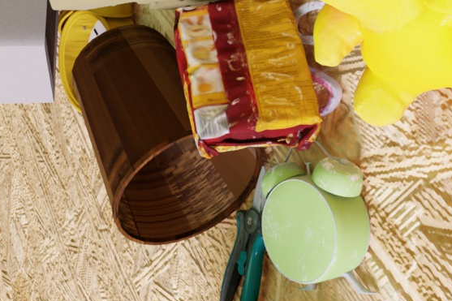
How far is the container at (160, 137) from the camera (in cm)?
66.7
